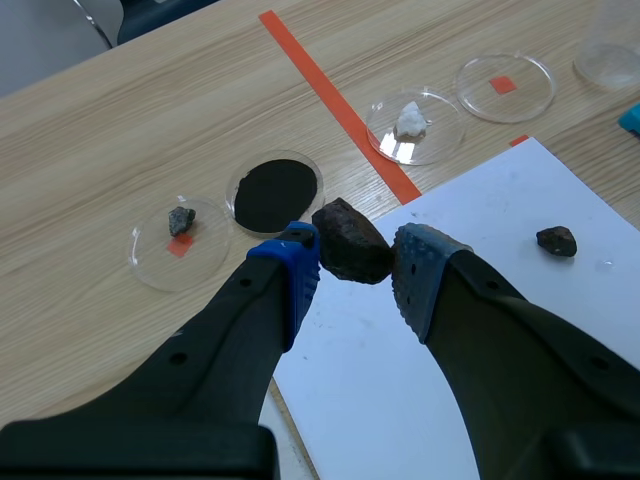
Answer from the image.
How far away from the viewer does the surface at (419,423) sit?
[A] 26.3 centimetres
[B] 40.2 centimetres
[A]
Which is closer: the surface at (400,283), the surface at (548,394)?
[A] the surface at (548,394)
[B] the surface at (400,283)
[A]
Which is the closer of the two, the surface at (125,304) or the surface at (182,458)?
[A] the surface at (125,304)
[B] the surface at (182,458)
[B]
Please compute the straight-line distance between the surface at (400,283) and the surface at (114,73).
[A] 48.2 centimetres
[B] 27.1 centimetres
[A]
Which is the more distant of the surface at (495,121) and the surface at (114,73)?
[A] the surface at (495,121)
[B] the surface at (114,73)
[B]
